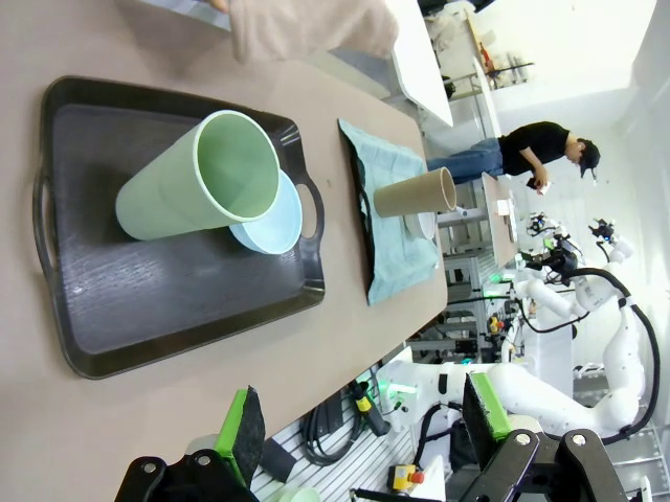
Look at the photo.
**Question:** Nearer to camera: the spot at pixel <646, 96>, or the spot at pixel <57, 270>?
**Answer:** the spot at pixel <57, 270>

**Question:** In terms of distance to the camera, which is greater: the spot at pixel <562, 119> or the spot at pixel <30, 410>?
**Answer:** the spot at pixel <562, 119>

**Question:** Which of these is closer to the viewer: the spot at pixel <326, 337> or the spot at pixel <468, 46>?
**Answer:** the spot at pixel <326, 337>

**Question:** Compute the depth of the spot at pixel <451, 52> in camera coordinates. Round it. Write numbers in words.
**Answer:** three hundred eighty-four centimetres

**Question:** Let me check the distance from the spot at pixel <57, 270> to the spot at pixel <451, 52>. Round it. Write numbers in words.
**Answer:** four hundred sixty-eight centimetres

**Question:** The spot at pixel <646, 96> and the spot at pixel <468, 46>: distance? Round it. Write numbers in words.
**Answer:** two hundred twenty-two centimetres

